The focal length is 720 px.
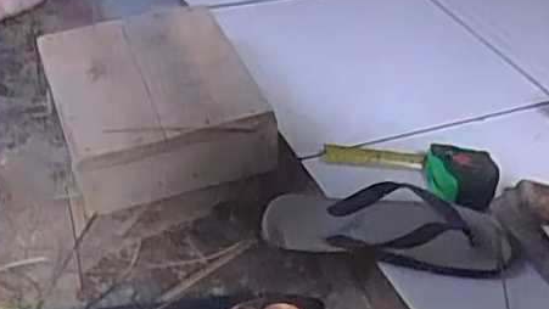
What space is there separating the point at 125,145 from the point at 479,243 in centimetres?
39.1

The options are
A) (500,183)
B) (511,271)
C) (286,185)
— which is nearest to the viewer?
(511,271)

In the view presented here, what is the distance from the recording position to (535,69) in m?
1.419

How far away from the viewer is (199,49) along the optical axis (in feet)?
2.985

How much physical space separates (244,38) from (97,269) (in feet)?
1.512

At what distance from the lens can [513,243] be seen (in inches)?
28.46

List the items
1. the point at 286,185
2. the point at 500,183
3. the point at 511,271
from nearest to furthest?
1. the point at 511,271
2. the point at 500,183
3. the point at 286,185

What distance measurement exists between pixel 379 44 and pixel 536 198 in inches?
21.40

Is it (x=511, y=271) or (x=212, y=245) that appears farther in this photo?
(x=212, y=245)

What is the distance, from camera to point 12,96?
39.07 inches

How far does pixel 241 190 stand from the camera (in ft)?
2.828

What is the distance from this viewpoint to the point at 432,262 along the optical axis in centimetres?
70.2

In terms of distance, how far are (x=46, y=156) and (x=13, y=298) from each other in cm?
25.2

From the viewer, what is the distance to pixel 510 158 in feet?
2.931

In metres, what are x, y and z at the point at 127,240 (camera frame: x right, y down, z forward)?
(-0.160, 0.095, 0.793)

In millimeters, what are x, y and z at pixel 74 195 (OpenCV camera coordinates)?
(-219, 46, 809)

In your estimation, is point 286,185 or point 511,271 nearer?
point 511,271

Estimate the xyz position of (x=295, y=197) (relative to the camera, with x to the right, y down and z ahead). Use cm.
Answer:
(2.3, 4.7, 77.4)

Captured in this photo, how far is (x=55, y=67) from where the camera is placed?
894 mm

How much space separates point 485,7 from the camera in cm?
127.6

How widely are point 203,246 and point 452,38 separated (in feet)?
2.305

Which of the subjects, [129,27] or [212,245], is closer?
[212,245]

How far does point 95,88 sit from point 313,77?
1.511 ft
